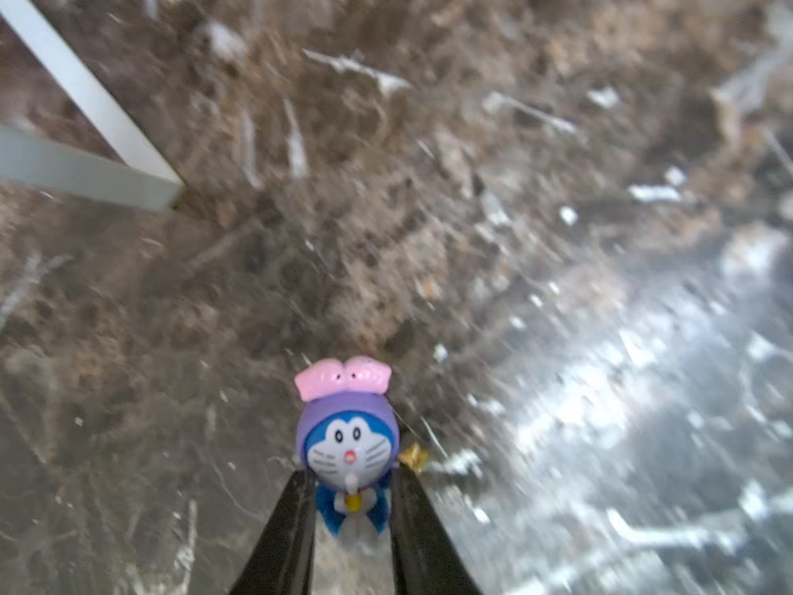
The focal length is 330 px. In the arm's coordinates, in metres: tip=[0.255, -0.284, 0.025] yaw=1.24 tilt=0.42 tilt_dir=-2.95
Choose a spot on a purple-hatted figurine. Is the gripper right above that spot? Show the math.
Purple-hatted figurine: pixel (347, 430)
Spot straight below the gripper: (352, 485)
Error right in the image ≈ 0.000 m
Error up in the image ≈ 0.018 m
Image right, in the arm's axes = (cos(yaw), sin(yaw)) = (cos(1.24), sin(1.24)) = (0.325, 0.946)
Image up, in the arm's axes = (-sin(yaw), cos(yaw)) = (-0.946, 0.325)
Move = error right × image right + error up × image up = 0.000 × (0.325, 0.946) + 0.018 × (-0.946, 0.325) = (-0.017, 0.006) m
New position = tip + move = (0.255, -0.284) + (-0.017, 0.006) = (0.238, -0.278) m
Length of the move = √((-0.017)² + 0.006²) = 0.018 m
Lined up (within 0.02 m)? 0.018 < 0.02, so yes
